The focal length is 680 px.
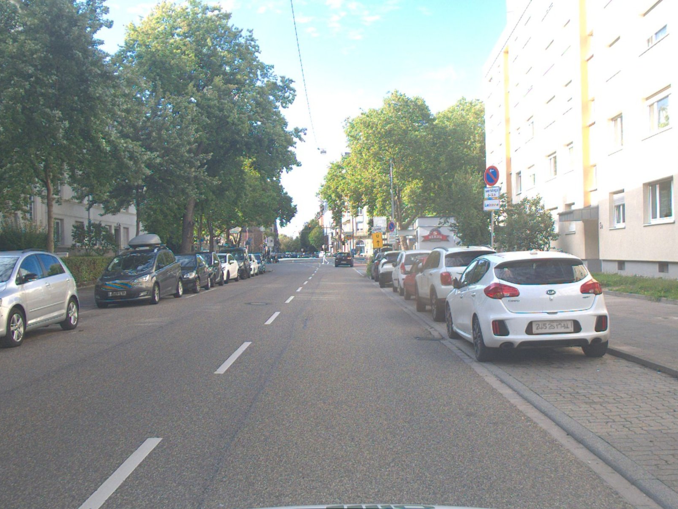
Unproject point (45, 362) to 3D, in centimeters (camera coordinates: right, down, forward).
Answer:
(-396, 138, 927)

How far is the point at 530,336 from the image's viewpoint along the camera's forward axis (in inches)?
356

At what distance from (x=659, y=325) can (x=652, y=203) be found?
12.7m

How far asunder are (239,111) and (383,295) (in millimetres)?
23424

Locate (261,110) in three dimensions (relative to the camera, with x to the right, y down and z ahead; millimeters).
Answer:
(-5321, -9356, 46871)

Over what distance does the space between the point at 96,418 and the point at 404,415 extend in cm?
280

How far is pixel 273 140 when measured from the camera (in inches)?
1784

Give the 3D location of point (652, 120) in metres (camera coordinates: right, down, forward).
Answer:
(10.76, -4.38, 23.35)

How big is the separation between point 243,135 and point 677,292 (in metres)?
33.0

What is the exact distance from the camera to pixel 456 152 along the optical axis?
77090 mm

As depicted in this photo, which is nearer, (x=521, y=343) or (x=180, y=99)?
(x=521, y=343)

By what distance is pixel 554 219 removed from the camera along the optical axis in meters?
34.1

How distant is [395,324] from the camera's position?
14.5 meters

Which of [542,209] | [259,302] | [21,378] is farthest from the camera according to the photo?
[542,209]

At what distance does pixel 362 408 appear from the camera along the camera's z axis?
22.1 feet

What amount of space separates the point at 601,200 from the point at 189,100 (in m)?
24.7

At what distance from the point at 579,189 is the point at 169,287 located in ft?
62.2

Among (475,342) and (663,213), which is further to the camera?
(663,213)

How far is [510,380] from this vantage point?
8.58 metres

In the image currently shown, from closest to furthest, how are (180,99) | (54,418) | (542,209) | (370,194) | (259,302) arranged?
1. (54,418)
2. (259,302)
3. (542,209)
4. (180,99)
5. (370,194)

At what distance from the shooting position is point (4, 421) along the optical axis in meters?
5.91

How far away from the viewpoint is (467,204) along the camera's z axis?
138 feet

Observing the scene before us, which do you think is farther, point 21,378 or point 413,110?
point 413,110
